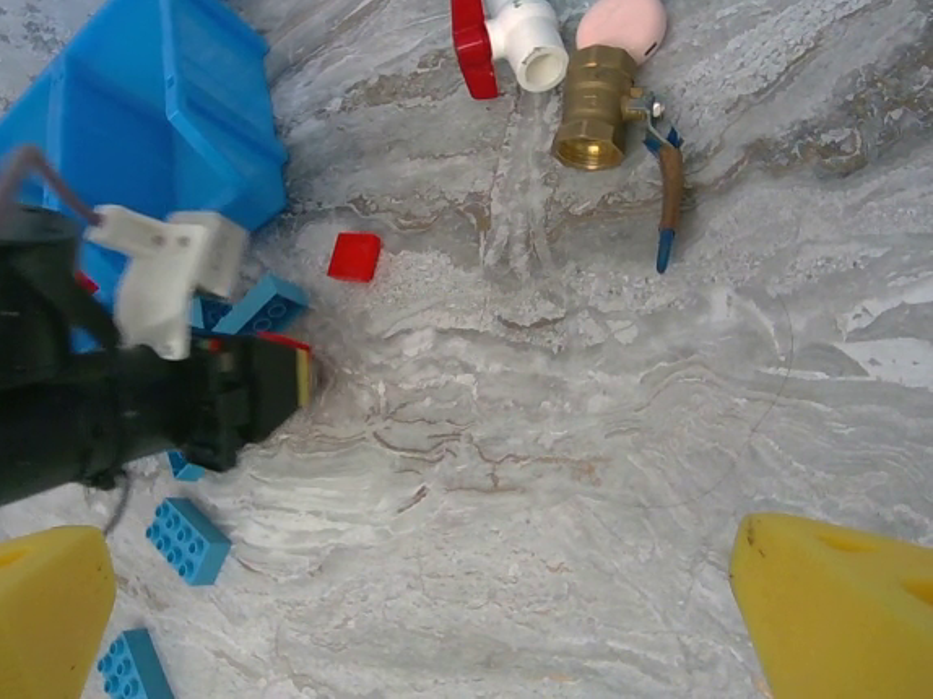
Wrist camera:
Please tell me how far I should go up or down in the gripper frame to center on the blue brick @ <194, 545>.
Down by 24.7 centimeters
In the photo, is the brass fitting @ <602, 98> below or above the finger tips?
Above
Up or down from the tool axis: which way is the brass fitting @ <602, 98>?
Up
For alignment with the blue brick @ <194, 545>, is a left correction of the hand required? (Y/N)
Y
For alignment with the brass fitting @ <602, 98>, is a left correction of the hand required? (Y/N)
N
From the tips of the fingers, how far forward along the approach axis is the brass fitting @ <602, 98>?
Around 27.2 centimeters
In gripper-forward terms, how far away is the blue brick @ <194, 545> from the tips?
Around 24.2 centimeters
